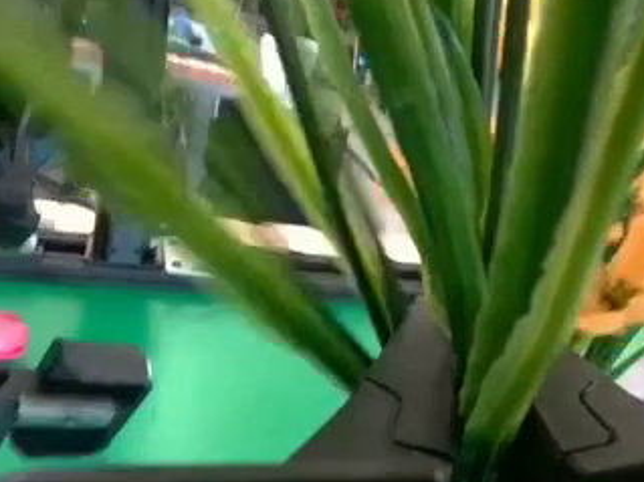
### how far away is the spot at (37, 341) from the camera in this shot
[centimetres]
As far as I can tell, the spot at (37, 341) is 51.6 cm from the camera.

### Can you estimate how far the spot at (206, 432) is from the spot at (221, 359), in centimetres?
The estimated distance from the spot at (206, 432) to the spot at (221, 359) is 9.2 cm.

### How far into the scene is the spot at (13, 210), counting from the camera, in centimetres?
The spot at (13, 210) is at a depth of 19.7 cm.

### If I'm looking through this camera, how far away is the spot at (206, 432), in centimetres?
The spot at (206, 432) has a depth from the camera of 45.8 cm.

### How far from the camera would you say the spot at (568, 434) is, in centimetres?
Seen from the camera, the spot at (568, 434) lies at a depth of 6.0 cm.

